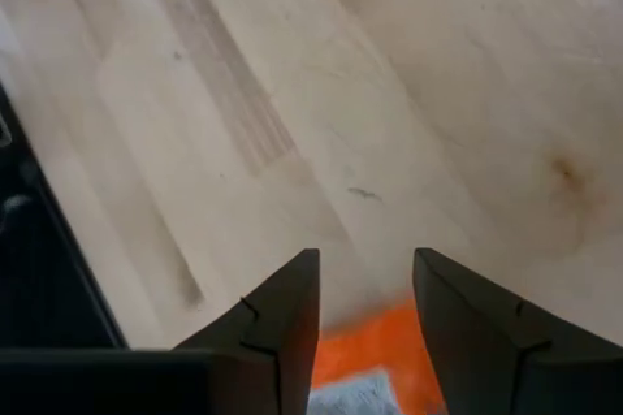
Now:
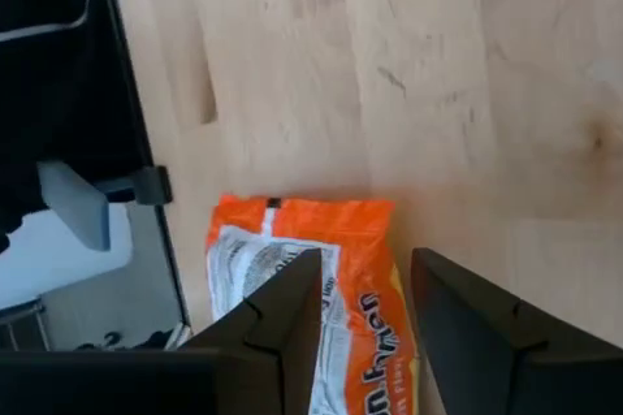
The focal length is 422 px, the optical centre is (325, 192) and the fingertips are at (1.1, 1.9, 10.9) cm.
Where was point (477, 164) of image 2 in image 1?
[474, 236]
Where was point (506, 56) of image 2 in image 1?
[459, 142]
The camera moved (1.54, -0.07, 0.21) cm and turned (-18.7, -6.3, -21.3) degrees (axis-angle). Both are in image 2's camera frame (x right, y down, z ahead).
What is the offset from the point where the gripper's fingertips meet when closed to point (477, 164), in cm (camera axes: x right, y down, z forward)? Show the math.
Same point in image 1: (474, 236)
Lens distortion: small
With the camera's turn undone = (474, 236) rotated by (18.7, 6.3, 21.3) degrees = (526, 162)
Shift in x = 526 - 477 = 49 px
Pixels from centre = 526 - 325 = 201 px
Depth = (focal length * move right - pixels from centre * move ahead) / shift = (422 * 1.54 - 201 * 0.21) / 49 = (649.88 - 42.21) / 49 = 607.67 / 49 = 12.4 cm
Right of the camera = (x - centre x) * depth / focal length = (477 - 325) * 12.4 / 422 = 4.5 cm
Down from the camera = (y - centre y) * depth / focal length = (164 - 192) * 12.4 / 422 = -0.8 cm
From the fingertips = (right, down, depth) - fingertips = (4.5, -0.8, 12.4) - (1.1, 1.9, 10.9) = (3.4, -2.7, 1.5) cm
Between the fingers? no
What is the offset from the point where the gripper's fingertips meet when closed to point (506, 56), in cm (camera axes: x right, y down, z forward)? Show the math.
Same point in image 1: (459, 142)
Lens distortion: small
With the camera's turn undone = (459, 142) rotated by (18.7, 6.3, 21.3) degrees = (562, 60)
Shift in x = 562 - 506 = 56 px
Pixels from centre = 562 - 325 = 237 px
Depth = (focal length * move right - pixels from centre * move ahead) / shift = (422 * 1.54 - 237 * 0.21) / 56 = (649.88 - 49.77) / 56 = 600.11 / 56 = 10.7 cm
Right of the camera = (x - centre x) * depth / focal length = (506 - 325) * 10.7 / 422 = 4.6 cm
Down from the camera = (y - centre y) * depth / focal length = (56 - 192) * 10.7 / 422 = -3.4 cm
From the fingertips = (right, down, depth) - fingertips = (4.6, -3.4, 10.7) - (1.1, 1.9, 10.9) = (3.5, -5.3, -0.2) cm
Between the fingers? no
